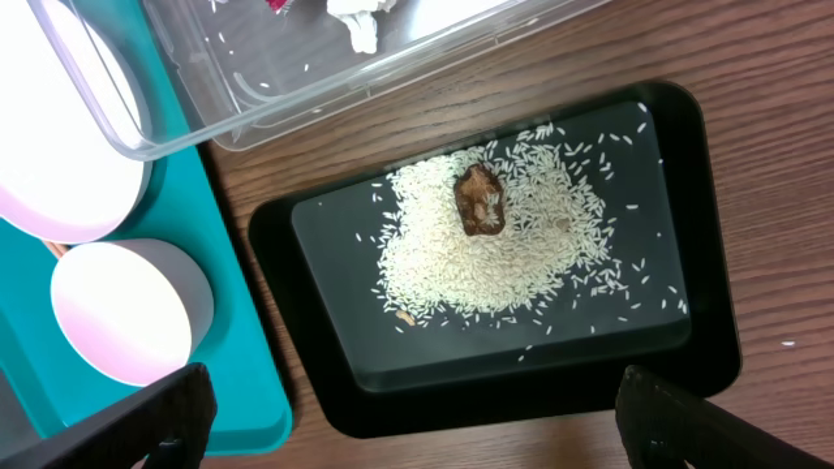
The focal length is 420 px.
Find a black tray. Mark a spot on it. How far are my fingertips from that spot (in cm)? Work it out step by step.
Where the fingertips would meet: at (412, 388), depth ≈ 9.5 cm
Black tray: at (433, 378), depth ≈ 32.8 cm
Forward = object depth - fingertip depth = 32.8 - 9.5 = 23.3 cm
Right of the fingertips ≈ 1.6 cm
Down from the fingertips ≈ 7.8 cm
Distance = √(forward² + right² + down²) = √(23.3² + 1.6² + 7.8²) = 24.6 cm
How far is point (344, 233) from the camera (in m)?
0.31
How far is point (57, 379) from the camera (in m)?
0.42
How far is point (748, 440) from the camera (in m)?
0.06
